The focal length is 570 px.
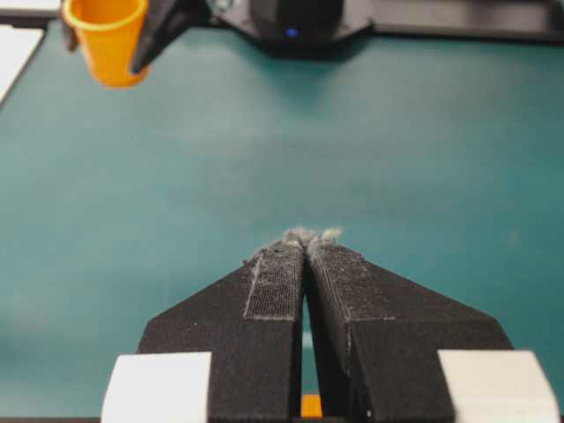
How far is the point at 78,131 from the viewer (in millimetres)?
527

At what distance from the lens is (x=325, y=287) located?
4.55 inches

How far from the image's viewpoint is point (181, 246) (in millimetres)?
443

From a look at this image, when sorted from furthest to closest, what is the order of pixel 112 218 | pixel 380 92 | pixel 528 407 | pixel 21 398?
pixel 380 92, pixel 112 218, pixel 21 398, pixel 528 407

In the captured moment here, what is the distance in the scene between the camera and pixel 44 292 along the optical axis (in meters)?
0.41

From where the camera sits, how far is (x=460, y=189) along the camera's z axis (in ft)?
1.62

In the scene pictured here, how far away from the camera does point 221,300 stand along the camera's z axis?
0.10 m

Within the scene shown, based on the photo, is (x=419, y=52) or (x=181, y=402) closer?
(x=181, y=402)

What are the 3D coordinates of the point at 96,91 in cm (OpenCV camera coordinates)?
(-18.0, -12.7, 56.7)

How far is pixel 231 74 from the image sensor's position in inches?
23.41

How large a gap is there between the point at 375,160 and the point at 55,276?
28.5 cm

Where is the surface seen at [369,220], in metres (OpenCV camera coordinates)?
(0.074, 0.001, 0.468)

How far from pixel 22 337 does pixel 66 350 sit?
3.2cm

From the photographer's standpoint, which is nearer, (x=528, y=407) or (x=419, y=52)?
(x=528, y=407)

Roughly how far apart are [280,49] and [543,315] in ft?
1.23

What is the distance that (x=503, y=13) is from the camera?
0.67 meters

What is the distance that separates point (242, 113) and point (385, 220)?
0.18m
